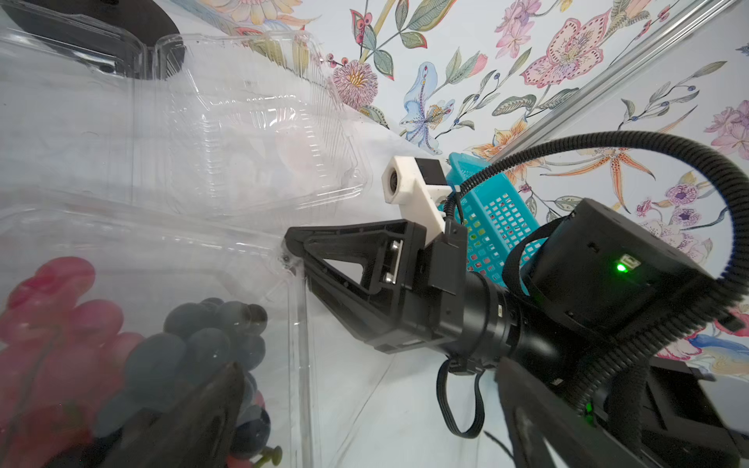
Prompt: Right or left: which way to slide the gripper toward the container at column 162, row 260?
Response: left

Prompt: Ignoring left-right and up-down, how far ahead of the fingers along the approach axis is the container at column 162, row 260? I need it in inches.
Response: about 3.2 in

